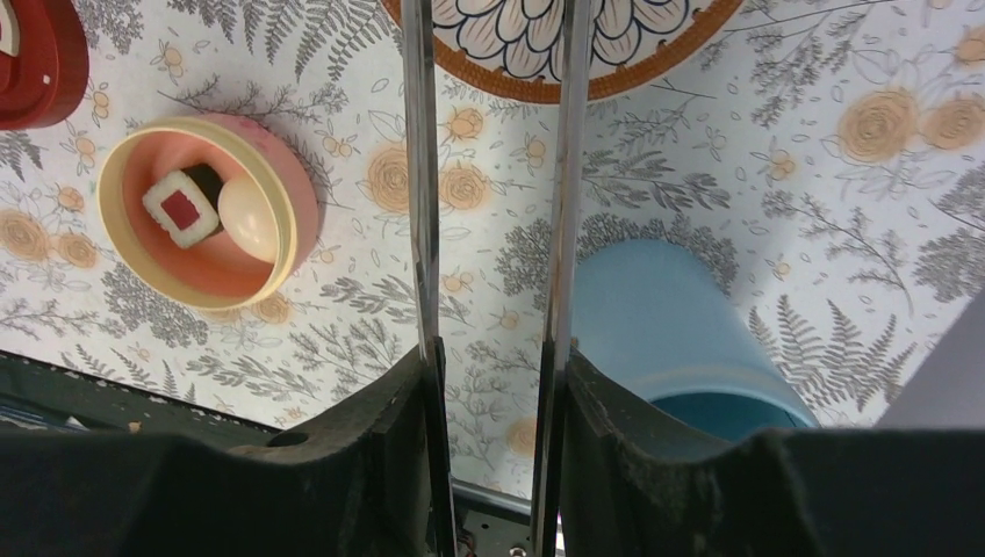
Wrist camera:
Mirror this picture across its vertical midline: is the salmon-pink bowl at (210, 277) now right or left of centre?
right
Pulling the dark red round lid to centre it in the picture: is the leading edge its right or left side?
right
Which way, right or left, is the wrong direction to pan the camera to centre the dark red round lid?
right
